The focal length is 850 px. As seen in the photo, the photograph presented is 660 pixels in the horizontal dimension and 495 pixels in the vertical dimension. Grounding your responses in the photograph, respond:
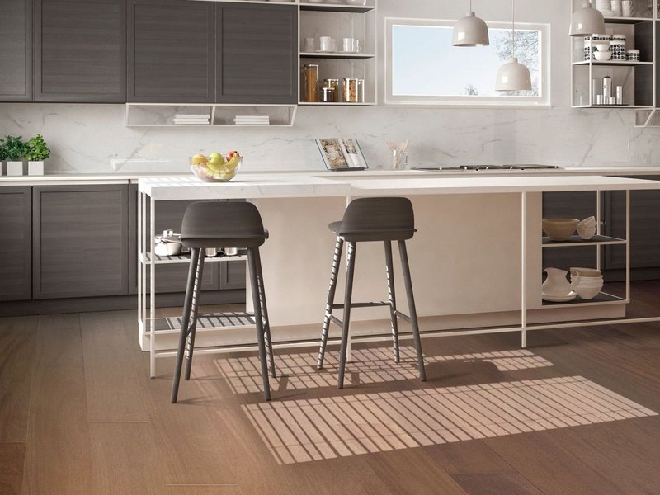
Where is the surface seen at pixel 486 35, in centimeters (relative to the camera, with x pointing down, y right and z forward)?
(-118, 87, 472)

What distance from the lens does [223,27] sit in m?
5.95

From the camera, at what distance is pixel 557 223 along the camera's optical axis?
195 inches

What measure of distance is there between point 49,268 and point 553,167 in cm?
376

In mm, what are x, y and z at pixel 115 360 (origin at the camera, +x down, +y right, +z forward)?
(574, -1084, 4301)

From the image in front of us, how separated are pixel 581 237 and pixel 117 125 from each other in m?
3.39

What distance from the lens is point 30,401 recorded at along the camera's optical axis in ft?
11.8

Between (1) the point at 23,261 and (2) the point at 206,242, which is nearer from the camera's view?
(2) the point at 206,242

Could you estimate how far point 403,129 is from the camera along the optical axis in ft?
22.5

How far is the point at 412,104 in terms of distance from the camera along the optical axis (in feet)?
22.5

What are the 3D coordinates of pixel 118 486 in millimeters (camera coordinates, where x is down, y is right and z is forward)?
(756, -670, 2689)

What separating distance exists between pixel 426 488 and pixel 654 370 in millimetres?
1866

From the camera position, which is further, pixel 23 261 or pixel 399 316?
pixel 23 261

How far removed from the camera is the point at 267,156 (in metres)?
6.58

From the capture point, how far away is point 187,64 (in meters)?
5.89

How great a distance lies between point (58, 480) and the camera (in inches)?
108

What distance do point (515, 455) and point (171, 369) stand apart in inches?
72.6

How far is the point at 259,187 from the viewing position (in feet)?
12.8

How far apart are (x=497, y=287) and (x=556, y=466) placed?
2067 mm

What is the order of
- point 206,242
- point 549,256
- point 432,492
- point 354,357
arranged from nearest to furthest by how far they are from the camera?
point 432,492
point 206,242
point 354,357
point 549,256

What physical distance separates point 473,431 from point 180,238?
62.5 inches

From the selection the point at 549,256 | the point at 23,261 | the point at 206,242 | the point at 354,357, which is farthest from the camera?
the point at 549,256

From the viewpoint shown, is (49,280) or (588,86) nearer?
(49,280)
